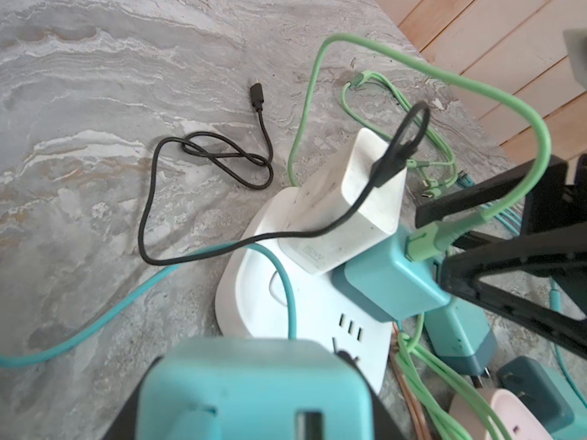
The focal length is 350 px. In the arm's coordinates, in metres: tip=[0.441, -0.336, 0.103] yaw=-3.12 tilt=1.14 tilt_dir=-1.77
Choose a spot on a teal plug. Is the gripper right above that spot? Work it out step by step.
Teal plug: at (246, 404)
Spot straight below the gripper: (247, 373)
Error right in the picture: about -0.015 m
Error up in the picture: about -0.009 m
Picture right, in the arm's axes = (cos(yaw), sin(yaw)) = (cos(-3.12), sin(-3.12)) = (-1.000, -0.022)
Picture up, in the arm's axes = (-sin(yaw), cos(yaw)) = (0.022, -1.000)
Move = error right * picture right + error up * picture up = -0.015 * (-1.000, -0.022) + (-0.009) * (0.022, -1.000) = (0.015, 0.009) m
Target = tip + move = (0.441, -0.336) + (0.015, 0.009) = (0.456, -0.327) m
Length of the move = sqrt(0.015^2 + 0.009^2) = 0.017 m
Lined up (within 0.02 m)? 0.017 < 0.02, so yes
